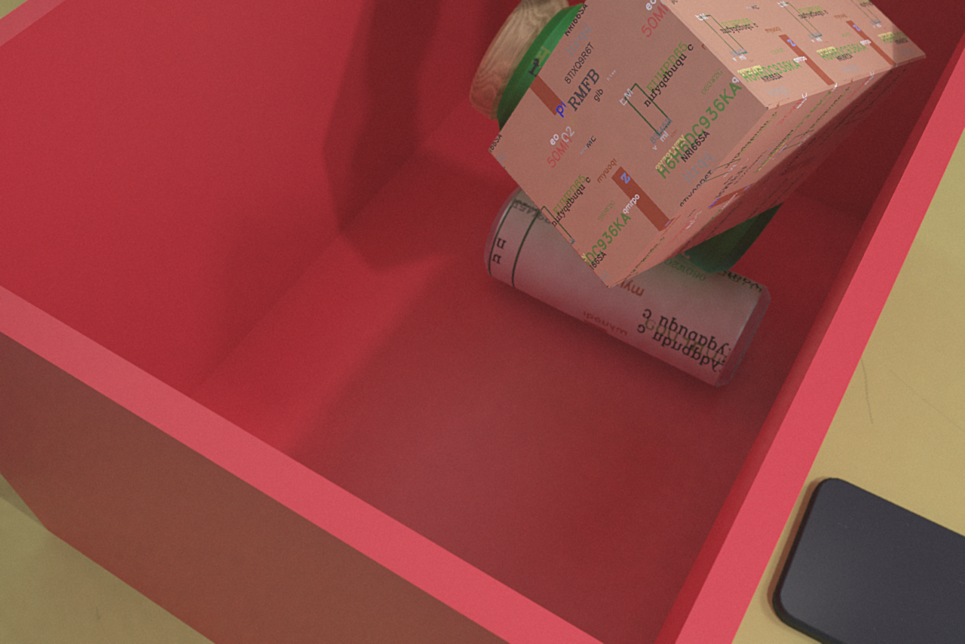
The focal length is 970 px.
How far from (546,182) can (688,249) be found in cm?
13.9

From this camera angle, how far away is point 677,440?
0.462 meters

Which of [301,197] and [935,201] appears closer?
[301,197]

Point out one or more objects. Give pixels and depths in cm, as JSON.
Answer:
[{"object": "box", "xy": [691, 117], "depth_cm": 27.1}]

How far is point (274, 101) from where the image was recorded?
41.9 cm

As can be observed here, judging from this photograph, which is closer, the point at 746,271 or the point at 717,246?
the point at 717,246

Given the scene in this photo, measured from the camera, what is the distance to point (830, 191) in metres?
0.543

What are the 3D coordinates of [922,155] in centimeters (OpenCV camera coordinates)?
(12.2, -4.6, 26.9)

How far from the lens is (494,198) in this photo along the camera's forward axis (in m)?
0.548

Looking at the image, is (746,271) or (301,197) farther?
(746,271)

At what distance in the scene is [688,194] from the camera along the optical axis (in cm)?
27.8

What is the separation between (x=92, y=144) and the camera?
0.335m

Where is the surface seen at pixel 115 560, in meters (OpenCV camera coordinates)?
(-0.145, 0.095, 0.386)

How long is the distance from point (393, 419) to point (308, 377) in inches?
1.91

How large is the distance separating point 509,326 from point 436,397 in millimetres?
56

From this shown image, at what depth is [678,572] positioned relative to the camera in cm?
42.4

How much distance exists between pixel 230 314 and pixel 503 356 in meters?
0.134

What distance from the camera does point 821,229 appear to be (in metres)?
0.541
